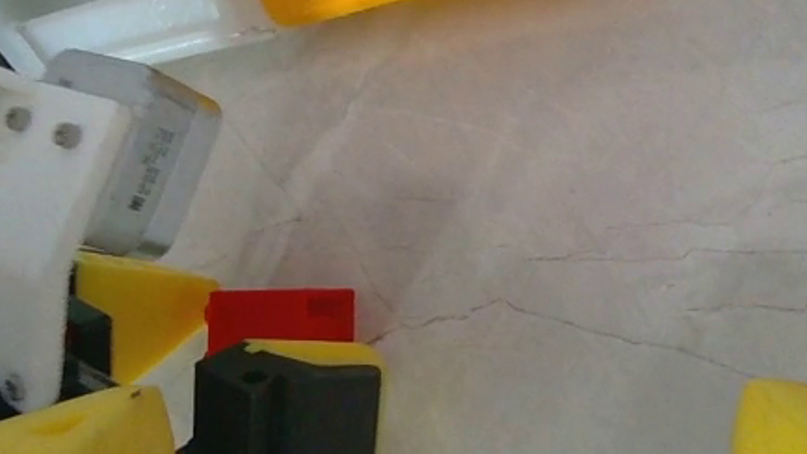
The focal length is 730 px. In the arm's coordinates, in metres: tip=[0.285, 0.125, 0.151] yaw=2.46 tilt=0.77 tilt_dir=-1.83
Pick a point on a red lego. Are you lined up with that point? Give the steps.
Red lego: at (294, 315)
Where the gripper would land if lowered vertically: (621, 360)
Error right in the image ≈ -0.099 m
Error up in the image ≈ 0.014 m
Image right, in the arm's axes = (cos(yaw), sin(yaw)) = (cos(2.46), sin(2.46)) = (-0.777, 0.630)
Image up, in the arm's axes = (-sin(yaw), cos(yaw)) = (-0.630, -0.777)
Move = error right · image right + error up · image up = -0.099 · (-0.777, 0.630) + 0.014 · (-0.630, -0.777) = (0.068, -0.073) m
New position = tip + move = (0.285, 0.125) + (0.068, -0.073) = (0.353, 0.052) m
Length of the move = √(0.068² + (-0.073)²) = 0.100 m
Lined up (within 0.02 m)? 0.100 ≥ 0.02, so no
